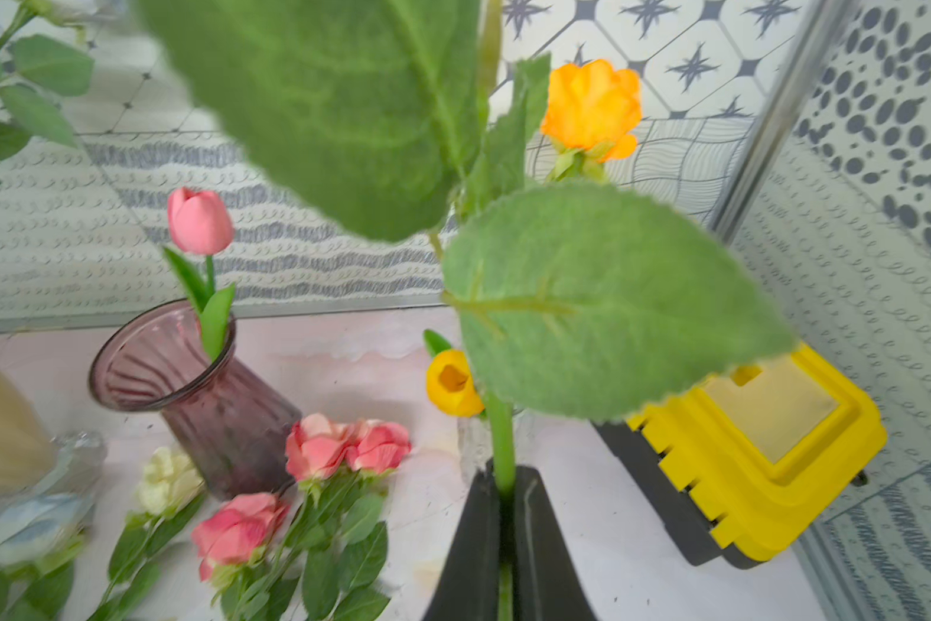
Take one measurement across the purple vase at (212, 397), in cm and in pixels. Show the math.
True size ≈ 18.0 cm
Endpoints: (124, 326), (284, 455)
Apparent size = sqrt((284 - 124)^2 + (455 - 326)^2) = 206 px
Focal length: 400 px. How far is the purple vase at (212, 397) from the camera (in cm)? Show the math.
Distance from the camera = focal length * true size / apparent size = 400 * 18.0 / 206 = 35.0 cm
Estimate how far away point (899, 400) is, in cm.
37.7
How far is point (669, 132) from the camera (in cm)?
51.0
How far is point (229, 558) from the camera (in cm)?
36.2
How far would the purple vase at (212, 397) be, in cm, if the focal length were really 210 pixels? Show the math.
Distance from the camera = focal length * true size / apparent size = 210 * 18.0 / 206 = 18.3 cm
